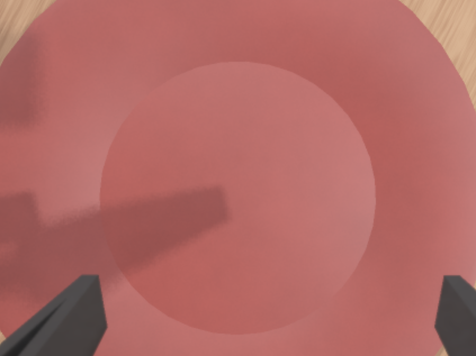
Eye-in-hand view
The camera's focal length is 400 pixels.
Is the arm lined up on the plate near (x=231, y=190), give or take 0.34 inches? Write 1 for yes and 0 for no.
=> 0
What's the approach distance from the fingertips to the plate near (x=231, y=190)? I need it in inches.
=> 3.3
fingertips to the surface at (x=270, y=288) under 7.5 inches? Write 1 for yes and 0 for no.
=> 1
